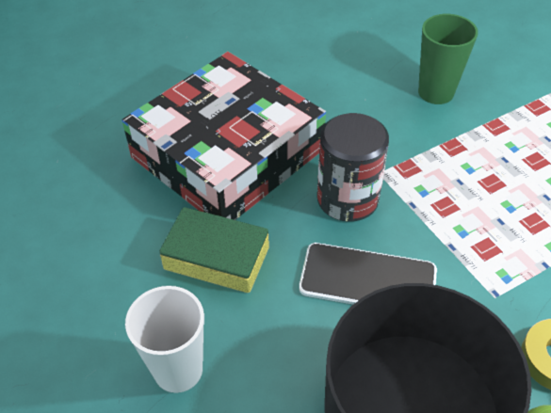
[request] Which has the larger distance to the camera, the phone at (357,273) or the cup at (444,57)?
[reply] the cup
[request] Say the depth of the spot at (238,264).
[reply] about 72.3 cm
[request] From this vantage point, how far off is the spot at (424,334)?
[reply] about 69.2 cm
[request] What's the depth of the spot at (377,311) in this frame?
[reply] about 65.4 cm
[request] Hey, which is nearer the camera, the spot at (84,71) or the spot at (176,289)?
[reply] the spot at (176,289)
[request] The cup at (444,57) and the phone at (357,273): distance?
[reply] about 30.8 cm
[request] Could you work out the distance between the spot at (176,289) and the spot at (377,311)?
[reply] about 19.2 cm
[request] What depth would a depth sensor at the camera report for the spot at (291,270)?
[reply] about 75.9 cm
